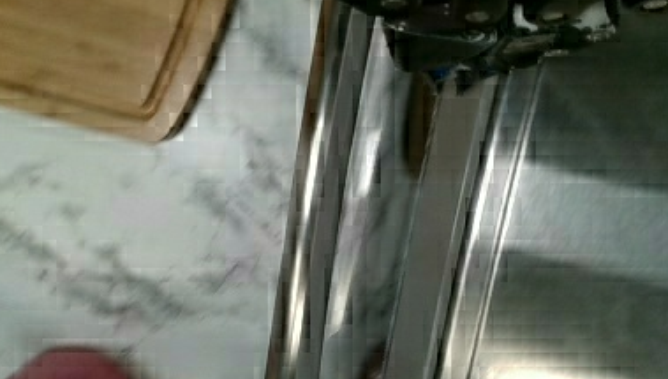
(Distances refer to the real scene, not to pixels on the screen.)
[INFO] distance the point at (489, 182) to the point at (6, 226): 14 inches
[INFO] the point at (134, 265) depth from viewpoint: 16 inches
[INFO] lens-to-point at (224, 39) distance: 15 inches
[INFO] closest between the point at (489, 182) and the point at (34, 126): the point at (489, 182)
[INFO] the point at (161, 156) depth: 16 inches
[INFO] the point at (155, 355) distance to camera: 17 inches
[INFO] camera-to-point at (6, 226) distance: 16 inches
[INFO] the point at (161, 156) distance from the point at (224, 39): 4 inches
